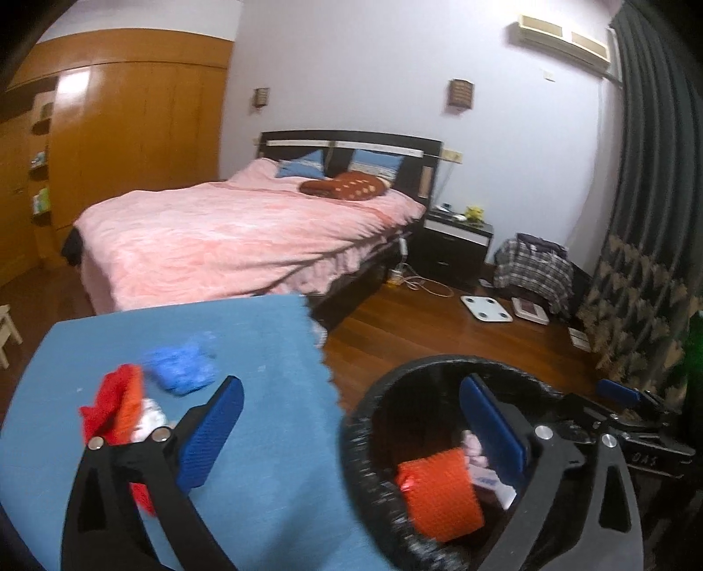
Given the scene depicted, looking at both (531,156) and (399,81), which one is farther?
(399,81)

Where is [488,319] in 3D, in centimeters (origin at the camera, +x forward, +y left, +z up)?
(148.6, -83.2, -12.3)

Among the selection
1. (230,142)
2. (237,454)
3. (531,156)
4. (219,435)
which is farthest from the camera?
(230,142)

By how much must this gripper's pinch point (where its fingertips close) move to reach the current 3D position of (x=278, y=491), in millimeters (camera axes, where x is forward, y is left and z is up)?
(75, 70, -150)

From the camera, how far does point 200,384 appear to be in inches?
11.52

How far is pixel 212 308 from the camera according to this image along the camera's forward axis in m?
0.46

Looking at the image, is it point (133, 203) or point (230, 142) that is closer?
point (133, 203)

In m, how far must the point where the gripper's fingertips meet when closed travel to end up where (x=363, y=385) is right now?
0.91

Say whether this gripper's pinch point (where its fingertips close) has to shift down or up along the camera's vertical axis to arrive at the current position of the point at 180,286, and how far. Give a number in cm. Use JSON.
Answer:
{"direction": "up", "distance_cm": 6.6}

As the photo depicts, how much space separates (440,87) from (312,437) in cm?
238.3

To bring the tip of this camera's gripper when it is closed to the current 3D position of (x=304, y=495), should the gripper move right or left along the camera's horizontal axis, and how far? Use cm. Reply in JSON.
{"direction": "left", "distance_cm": 4.5}

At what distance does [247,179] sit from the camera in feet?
6.90

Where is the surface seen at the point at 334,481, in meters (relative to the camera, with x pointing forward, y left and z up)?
(0.224, 0.017, -0.181)

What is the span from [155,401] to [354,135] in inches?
93.74

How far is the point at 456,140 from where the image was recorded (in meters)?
1.72

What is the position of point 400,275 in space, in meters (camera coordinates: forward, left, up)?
(1.767, -0.321, 0.160)

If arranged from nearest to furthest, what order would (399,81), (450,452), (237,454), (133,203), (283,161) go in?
(237,454) → (450,452) → (133,203) → (399,81) → (283,161)

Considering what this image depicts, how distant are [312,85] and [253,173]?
109.2 cm

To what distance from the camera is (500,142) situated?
156.7 cm

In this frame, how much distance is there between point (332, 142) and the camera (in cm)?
214.1

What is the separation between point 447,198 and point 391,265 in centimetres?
80.9

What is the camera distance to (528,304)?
65.25 inches

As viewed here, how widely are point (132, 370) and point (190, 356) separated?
0.09 meters

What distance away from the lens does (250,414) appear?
283 mm

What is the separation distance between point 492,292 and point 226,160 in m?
3.35

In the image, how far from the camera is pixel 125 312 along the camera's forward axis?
0.39m

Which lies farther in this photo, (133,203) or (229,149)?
(229,149)
